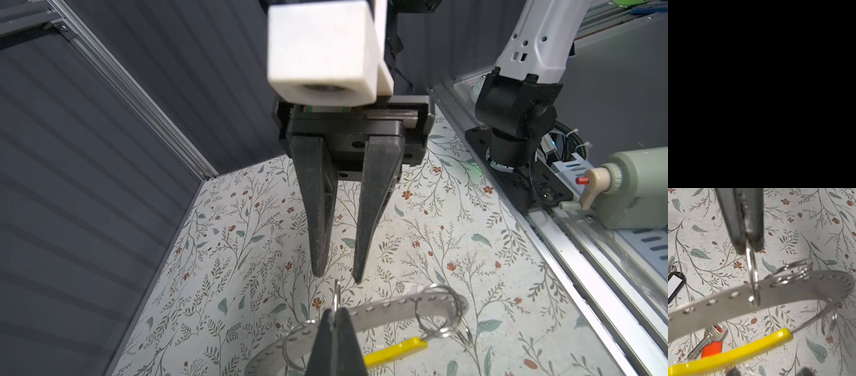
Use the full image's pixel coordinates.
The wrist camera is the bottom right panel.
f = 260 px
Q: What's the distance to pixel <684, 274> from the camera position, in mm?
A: Looks like 364 millimeters.
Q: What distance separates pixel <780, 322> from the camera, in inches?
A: Estimated at 14.2 inches.
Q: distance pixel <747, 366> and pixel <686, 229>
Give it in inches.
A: 8.3 inches or so.
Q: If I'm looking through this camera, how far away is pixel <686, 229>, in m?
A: Looks like 0.401 meters.
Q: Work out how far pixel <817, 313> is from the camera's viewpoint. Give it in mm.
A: Roughly 379 millimeters from the viewpoint.
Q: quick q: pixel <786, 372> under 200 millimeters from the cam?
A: No
